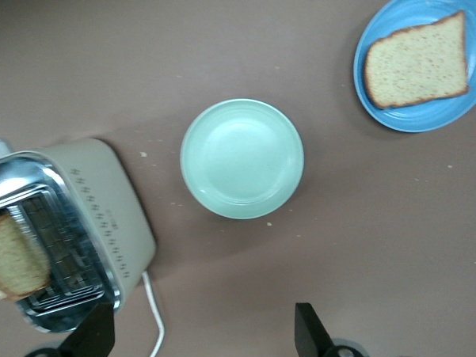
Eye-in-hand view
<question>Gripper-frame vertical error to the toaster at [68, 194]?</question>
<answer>Up: 43 mm.</answer>
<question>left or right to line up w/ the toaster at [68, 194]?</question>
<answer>Left.</answer>
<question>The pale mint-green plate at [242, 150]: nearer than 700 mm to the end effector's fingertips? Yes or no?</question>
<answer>Yes.</answer>
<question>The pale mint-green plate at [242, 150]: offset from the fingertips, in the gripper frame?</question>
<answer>Right: 39 mm, up: 103 mm and forward: 359 mm.</answer>
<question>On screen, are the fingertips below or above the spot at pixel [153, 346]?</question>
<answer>Above.</answer>
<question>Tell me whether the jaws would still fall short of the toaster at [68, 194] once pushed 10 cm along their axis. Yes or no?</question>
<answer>Yes.</answer>
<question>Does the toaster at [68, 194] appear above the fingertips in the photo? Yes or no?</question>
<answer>Yes.</answer>
